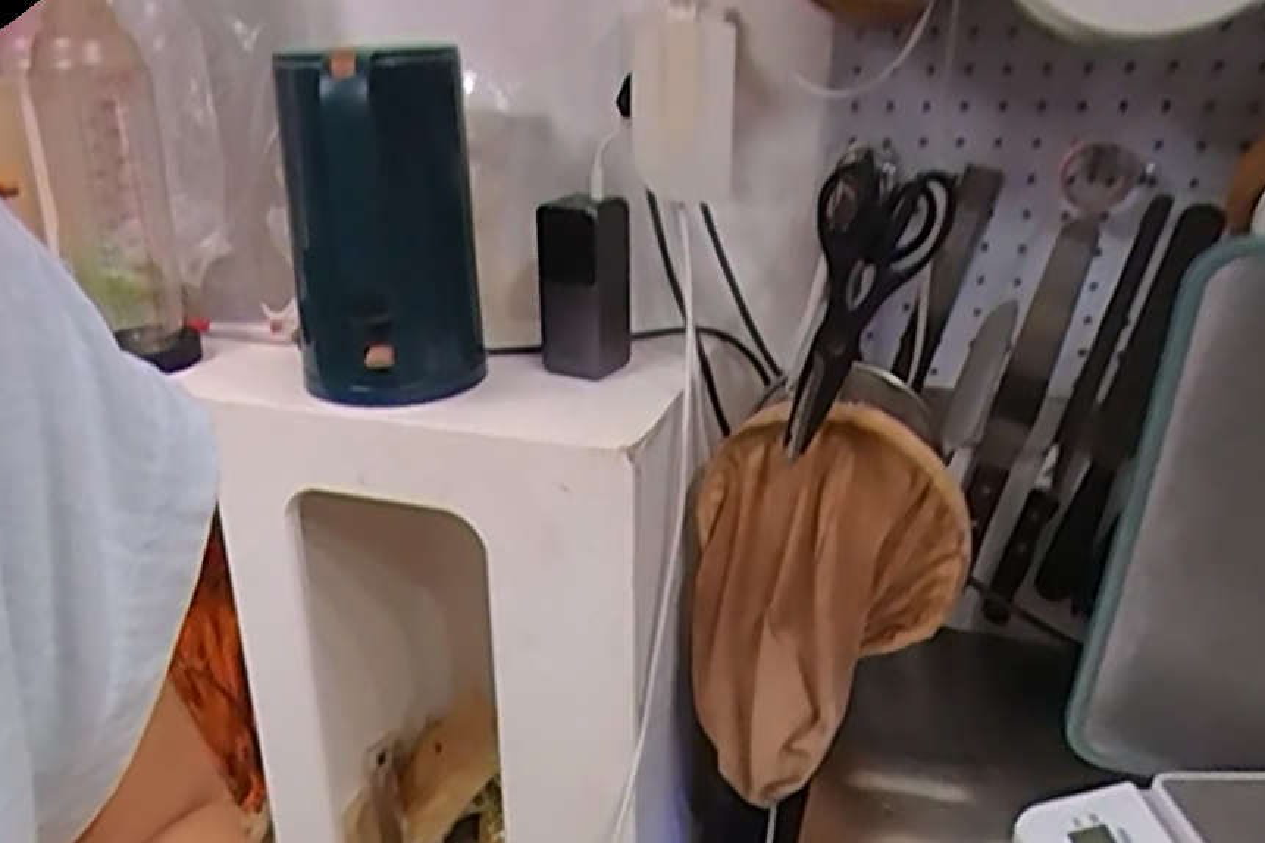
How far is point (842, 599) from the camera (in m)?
0.68
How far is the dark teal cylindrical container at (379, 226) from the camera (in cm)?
71.6
